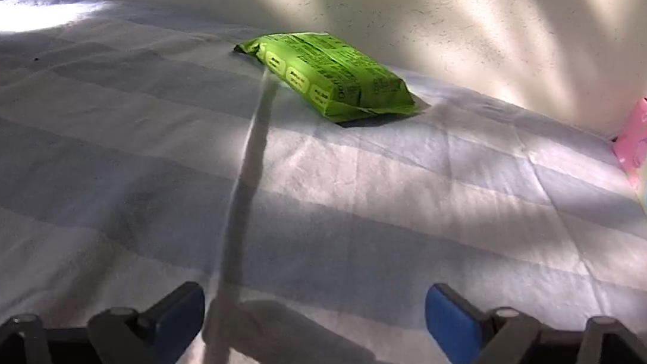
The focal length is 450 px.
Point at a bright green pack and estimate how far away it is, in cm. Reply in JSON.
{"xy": [327, 80], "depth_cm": 29.3}
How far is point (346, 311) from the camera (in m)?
0.181
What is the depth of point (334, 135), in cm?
28.5
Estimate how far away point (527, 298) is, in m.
0.207
